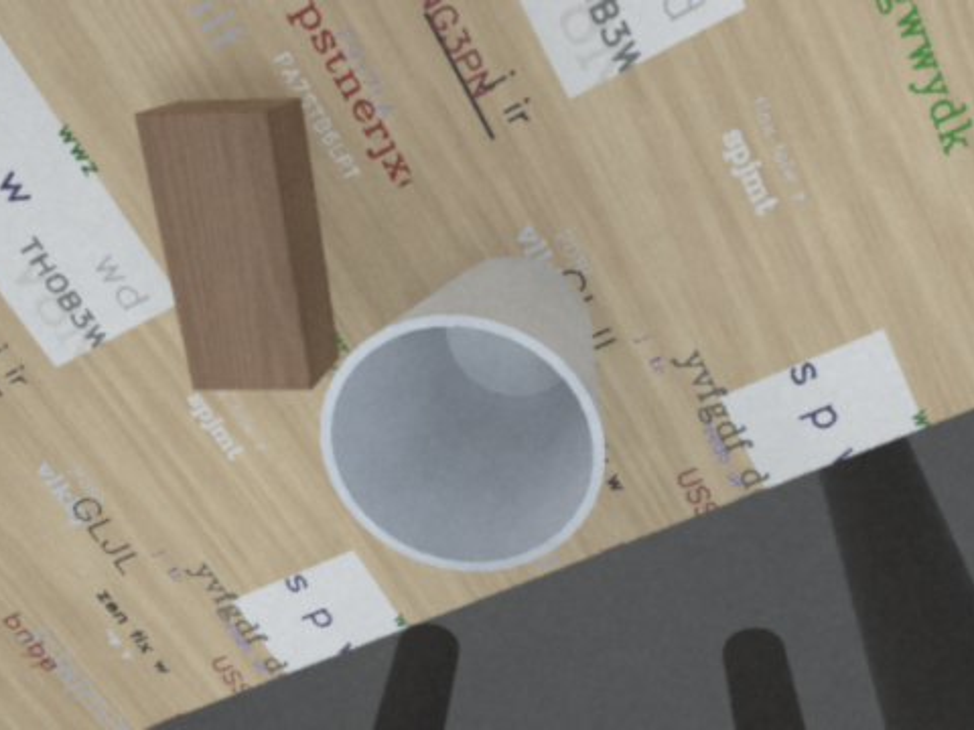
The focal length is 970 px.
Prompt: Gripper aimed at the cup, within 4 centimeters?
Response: No

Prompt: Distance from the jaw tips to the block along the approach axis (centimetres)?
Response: Around 16.2 centimeters

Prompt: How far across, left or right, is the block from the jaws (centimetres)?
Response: 11.3 centimeters left

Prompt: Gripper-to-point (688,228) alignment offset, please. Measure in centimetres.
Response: 3.2 centimeters right and 2.4 centimeters up

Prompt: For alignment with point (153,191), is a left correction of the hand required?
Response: Yes

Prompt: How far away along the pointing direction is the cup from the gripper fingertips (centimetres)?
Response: Around 16.0 centimeters

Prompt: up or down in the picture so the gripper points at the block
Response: Up

